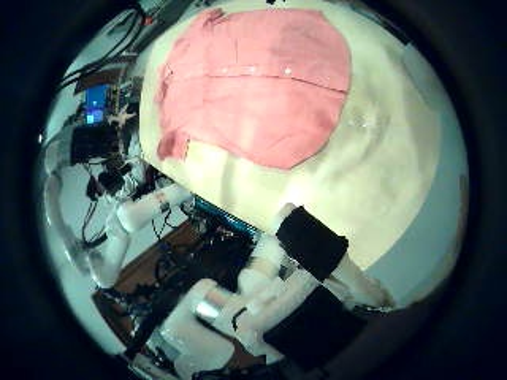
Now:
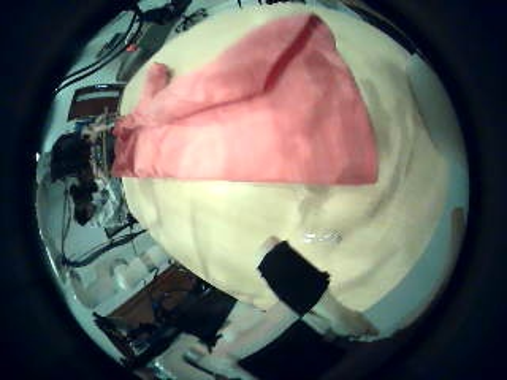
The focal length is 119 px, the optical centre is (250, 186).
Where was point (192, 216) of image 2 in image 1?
[244, 119]
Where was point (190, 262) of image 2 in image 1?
[218, 188]
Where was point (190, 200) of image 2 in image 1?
[247, 102]
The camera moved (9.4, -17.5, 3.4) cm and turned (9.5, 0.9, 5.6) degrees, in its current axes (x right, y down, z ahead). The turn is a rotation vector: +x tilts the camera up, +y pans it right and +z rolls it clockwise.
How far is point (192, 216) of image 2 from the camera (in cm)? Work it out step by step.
Same point in image 1: (244, 119)
Lens distortion: too large to triangulate
Estimated depth: about 24.1 cm
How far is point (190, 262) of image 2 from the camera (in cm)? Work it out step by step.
Same point in image 1: (218, 188)
Lens distortion: too large to triangulate
Estimated depth: about 32.9 cm
